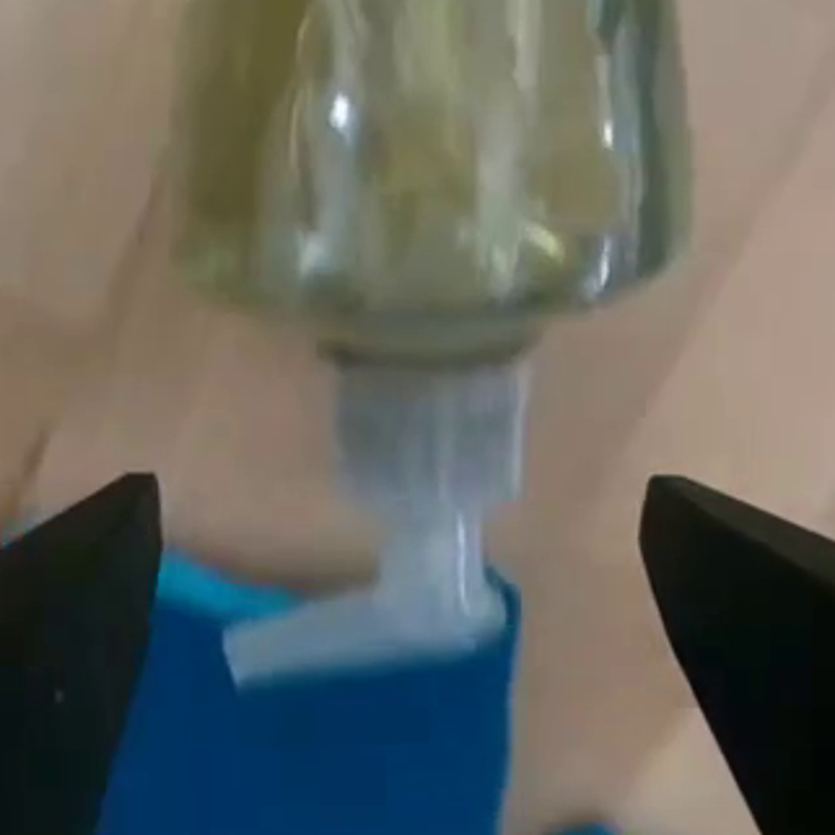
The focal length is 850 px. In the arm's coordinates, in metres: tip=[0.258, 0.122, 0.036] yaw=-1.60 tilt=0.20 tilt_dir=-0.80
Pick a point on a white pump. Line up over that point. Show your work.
White pump: pixel (398, 566)
Where the gripper would land: (343, 445)
Gap right in the picture ~ 0.011 m
Gap up in the picture ~ -0.024 m
Picture right, in the arm's axes = (cos(yaw), sin(yaw)) = (cos(-1.60), sin(-1.60)) = (-0.029, -1.000)
Picture up, in the arm's axes = (-sin(yaw), cos(yaw)) = (1.000, -0.029)
Move = gap right * picture right + gap up * picture up = 0.011 * (-0.029, -1.000) + (-0.024) * (1.000, -0.029) = (-0.024, -0.010) m
Target = tip + move = (0.258, 0.122) + (-0.024, -0.010) = (0.234, 0.112) m
Distance to move = sqrt((-0.024)**2 + (-0.010)**2) = 0.026 m
Lined up before the move (within 0.02 m)? 0.026 >= 0.02, so no
